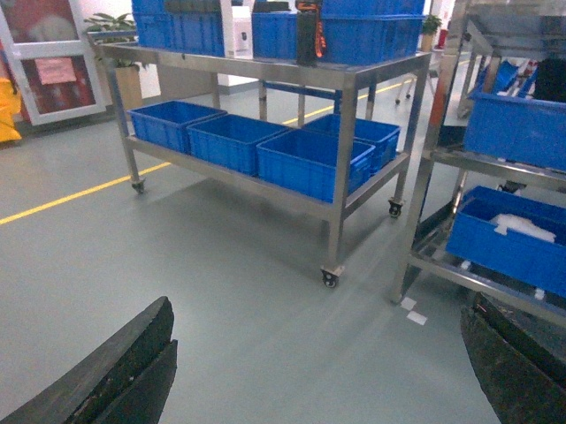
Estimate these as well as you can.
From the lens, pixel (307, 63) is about 1301 mm away.
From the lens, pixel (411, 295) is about 1554 mm away.
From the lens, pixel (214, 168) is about 1743 mm away.
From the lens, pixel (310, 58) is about 1284 mm away.
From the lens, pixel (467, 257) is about 1332 mm away.
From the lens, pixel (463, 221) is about 1303 mm away.
